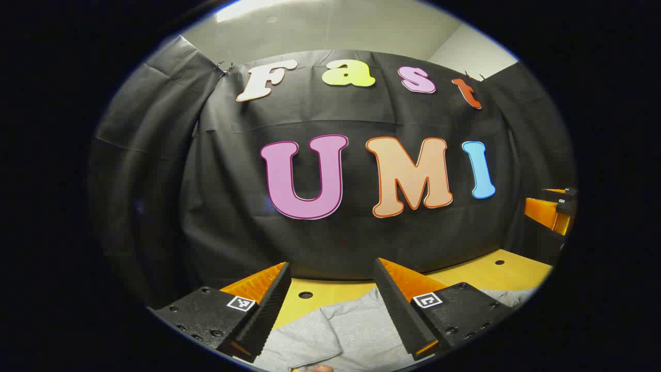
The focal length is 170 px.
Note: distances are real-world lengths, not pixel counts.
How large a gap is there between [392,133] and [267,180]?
496mm

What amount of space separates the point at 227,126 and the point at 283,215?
503 mm

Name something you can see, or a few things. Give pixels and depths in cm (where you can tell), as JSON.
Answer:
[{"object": "black cloth wall", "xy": [330, 232], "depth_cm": 55.4}, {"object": "grey garment", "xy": [340, 330]}, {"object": "yellow table", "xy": [481, 276]}]

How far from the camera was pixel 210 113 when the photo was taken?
553 mm

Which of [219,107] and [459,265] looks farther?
[219,107]

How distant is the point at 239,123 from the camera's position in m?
0.581

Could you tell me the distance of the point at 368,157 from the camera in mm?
538

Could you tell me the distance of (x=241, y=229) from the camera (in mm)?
567

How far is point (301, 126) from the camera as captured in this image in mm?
567

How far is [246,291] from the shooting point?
8.1 cm

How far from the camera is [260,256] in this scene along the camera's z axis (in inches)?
22.53

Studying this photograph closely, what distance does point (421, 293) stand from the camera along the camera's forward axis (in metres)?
0.072

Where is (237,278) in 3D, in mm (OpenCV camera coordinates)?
(-395, 435, 527)

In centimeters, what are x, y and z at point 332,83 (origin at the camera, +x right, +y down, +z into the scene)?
(0.9, -51.6, 57.6)

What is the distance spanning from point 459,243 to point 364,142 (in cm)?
57.7

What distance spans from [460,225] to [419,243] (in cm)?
18.8
